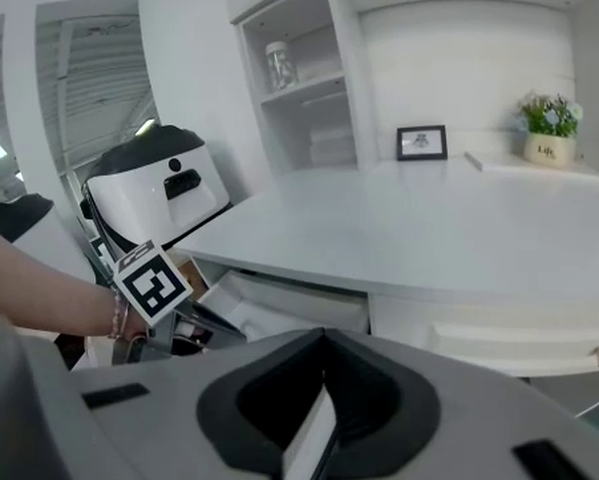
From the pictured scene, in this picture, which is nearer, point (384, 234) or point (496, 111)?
point (384, 234)

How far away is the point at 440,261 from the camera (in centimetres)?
16.4

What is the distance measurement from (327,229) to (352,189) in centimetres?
16.2

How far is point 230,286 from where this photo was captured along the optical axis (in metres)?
0.470

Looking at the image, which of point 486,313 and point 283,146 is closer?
point 486,313

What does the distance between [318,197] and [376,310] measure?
0.266 m

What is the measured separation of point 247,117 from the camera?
32.95 inches

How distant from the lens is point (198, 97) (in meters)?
0.922

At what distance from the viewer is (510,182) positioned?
0.253 m

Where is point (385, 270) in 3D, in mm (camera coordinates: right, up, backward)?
(81, -30, -178)

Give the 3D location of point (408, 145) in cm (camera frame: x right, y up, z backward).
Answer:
(33.1, 29.3, -52.3)

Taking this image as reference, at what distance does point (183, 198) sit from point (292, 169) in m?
0.464

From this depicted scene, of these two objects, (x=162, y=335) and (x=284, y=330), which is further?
(x=284, y=330)

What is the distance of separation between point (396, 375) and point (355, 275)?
127 millimetres

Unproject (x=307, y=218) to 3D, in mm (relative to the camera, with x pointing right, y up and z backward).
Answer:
(13, 35, -325)

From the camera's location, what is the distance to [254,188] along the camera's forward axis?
3.448 feet

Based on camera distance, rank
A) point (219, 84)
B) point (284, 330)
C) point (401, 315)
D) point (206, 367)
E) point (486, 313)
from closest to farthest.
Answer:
1. point (206, 367)
2. point (486, 313)
3. point (401, 315)
4. point (284, 330)
5. point (219, 84)

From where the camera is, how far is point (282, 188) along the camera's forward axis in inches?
21.12

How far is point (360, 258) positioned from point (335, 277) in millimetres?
36

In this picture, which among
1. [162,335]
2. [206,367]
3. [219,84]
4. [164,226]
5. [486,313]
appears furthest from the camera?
[219,84]

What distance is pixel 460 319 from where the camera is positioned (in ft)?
0.469

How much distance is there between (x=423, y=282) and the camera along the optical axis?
0.497 ft

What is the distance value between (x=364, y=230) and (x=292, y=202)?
20.0 cm
